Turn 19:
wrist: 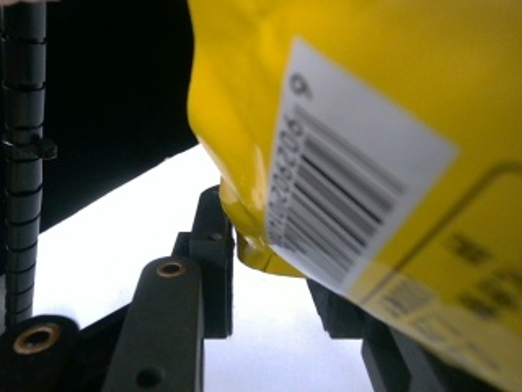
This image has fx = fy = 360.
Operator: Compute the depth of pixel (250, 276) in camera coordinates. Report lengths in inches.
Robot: 9.9 inches
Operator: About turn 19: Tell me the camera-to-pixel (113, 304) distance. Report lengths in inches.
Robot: 10.1 inches
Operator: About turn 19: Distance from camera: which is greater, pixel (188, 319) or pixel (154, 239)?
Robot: Pixel (154, 239)
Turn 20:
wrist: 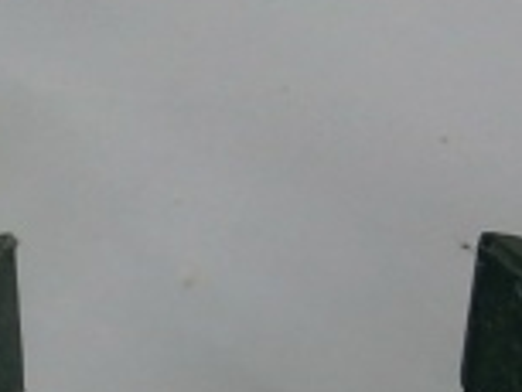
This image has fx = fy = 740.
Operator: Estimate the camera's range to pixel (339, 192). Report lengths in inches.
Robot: 7.8 inches
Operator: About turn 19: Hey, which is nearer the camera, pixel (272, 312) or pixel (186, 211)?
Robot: Pixel (272, 312)
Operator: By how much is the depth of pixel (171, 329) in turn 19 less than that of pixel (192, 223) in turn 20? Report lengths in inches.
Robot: 5.4 inches
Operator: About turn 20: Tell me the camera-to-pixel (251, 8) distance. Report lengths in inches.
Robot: 10.0 inches
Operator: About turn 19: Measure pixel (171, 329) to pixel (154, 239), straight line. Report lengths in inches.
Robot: 9.8 inches
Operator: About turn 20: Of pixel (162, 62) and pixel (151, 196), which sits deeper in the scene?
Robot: Pixel (162, 62)
